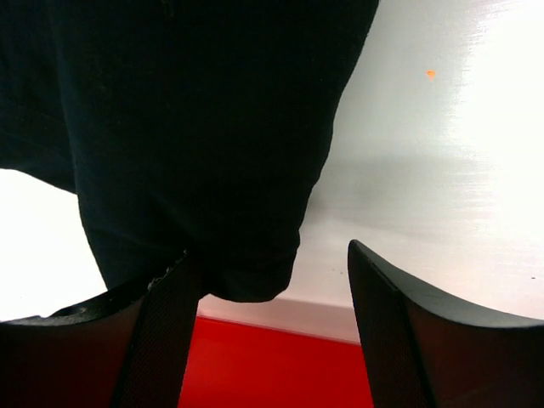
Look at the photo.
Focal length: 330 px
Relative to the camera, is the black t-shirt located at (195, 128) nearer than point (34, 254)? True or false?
true
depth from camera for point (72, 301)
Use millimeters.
336 millimeters
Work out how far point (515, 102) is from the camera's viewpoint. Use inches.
4.4 inches
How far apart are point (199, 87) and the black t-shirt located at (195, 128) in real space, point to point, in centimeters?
1.2 centimeters
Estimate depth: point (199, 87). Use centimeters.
9.4 centimeters
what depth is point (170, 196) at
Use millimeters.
115 millimeters
